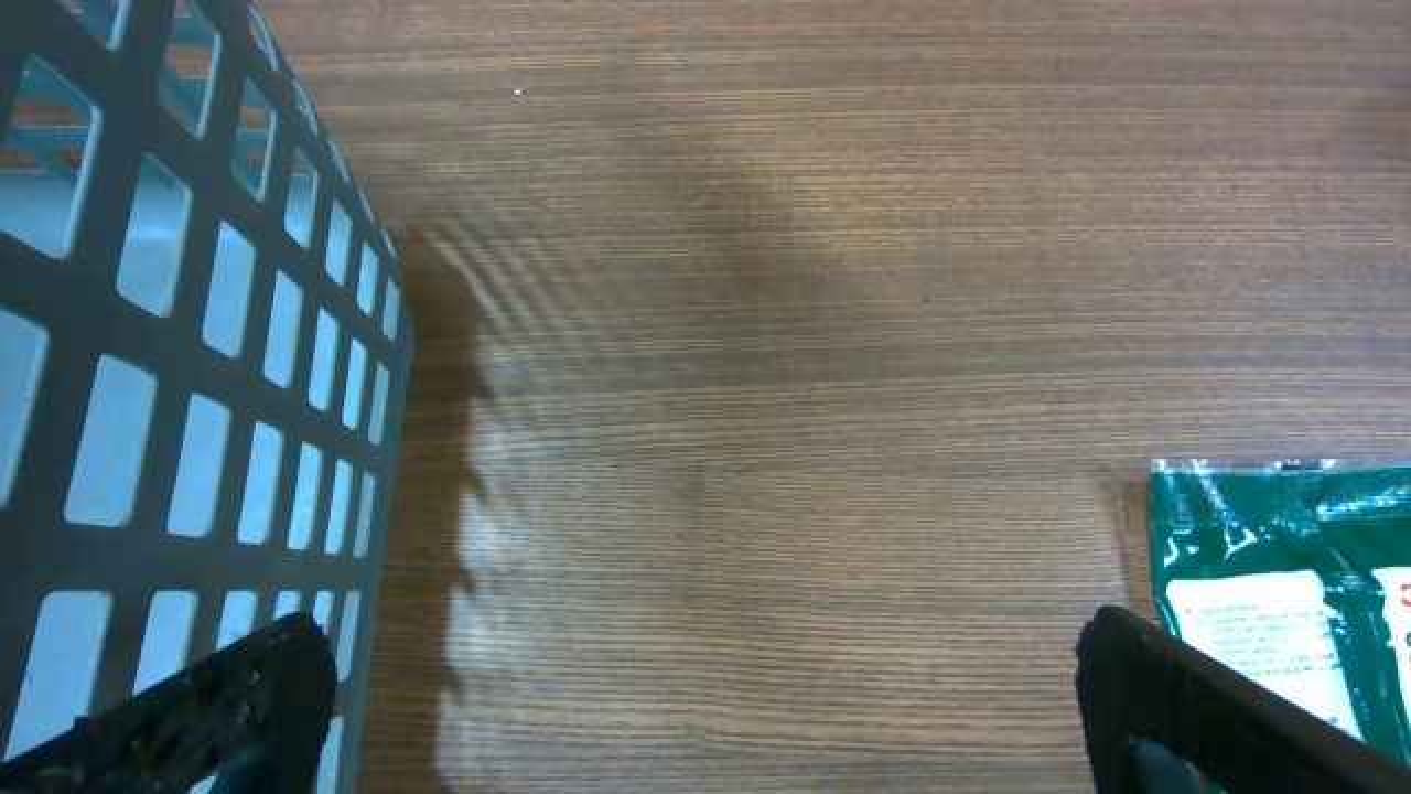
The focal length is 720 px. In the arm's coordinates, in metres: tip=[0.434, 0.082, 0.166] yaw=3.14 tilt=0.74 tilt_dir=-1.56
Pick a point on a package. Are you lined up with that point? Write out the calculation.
Package: pixel (1282, 537)
Where the gripper would land if lowered vertically: (714, 625)
Error right in the picture ≈ 0.218 m
Error up in the picture ≈ 0.032 m
Picture right, in the arm's axes = (cos(yaw), sin(yaw)) = (cos(3.14), sin(3.14)) = (-1.000, 0.002)
Picture up, in the arm's axes = (-sin(yaw), cos(yaw)) = (-0.002, -1.000)
Move = error right × picture right + error up × picture up = 0.218 × (-1.000, 0.002) + 0.032 × (-0.002, -1.000) = (-0.218, -0.032) m
New position = tip + move = (0.434, 0.082) + (-0.218, -0.032) = (0.216, 0.050) m
Distance to move = √((-0.218)² + (-0.032)²) = 0.220 m
Lined up (within 0.02 m)? 0.220 ≥ 0.02, so no
